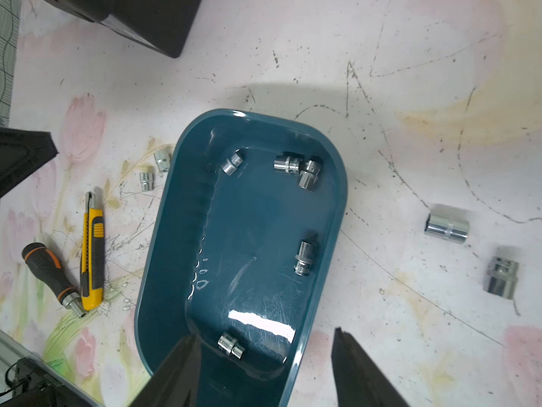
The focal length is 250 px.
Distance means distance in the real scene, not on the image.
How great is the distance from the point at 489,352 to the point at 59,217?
1.885ft

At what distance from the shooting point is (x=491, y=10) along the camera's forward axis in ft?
0.68

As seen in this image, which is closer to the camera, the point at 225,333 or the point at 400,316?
the point at 400,316

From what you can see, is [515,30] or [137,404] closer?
[137,404]

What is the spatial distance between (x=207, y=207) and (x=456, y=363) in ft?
0.86

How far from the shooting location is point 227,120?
0.755 feet

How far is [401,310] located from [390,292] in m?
0.01

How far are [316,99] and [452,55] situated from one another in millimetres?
114

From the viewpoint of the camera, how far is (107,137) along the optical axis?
380 millimetres

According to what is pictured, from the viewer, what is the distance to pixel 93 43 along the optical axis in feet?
1.32

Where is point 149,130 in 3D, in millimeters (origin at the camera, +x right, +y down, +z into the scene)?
(-168, -94, 347)

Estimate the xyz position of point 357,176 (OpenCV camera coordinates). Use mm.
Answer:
(80, -23, 240)

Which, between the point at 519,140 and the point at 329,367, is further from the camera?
the point at 329,367

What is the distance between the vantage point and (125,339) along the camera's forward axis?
34.7cm

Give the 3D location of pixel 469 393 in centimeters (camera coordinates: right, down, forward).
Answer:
(15.3, 13.8, 20.2)

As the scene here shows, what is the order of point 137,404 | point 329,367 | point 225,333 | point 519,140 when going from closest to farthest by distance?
point 137,404 < point 519,140 < point 329,367 < point 225,333

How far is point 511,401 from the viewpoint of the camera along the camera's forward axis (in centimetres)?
19.3

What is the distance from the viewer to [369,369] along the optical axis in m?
0.07

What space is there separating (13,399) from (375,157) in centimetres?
58.3

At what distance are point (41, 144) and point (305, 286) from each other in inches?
9.31

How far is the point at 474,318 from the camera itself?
0.20m

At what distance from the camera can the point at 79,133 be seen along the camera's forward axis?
1.338ft

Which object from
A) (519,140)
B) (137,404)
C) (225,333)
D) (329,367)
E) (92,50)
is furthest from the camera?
(92,50)
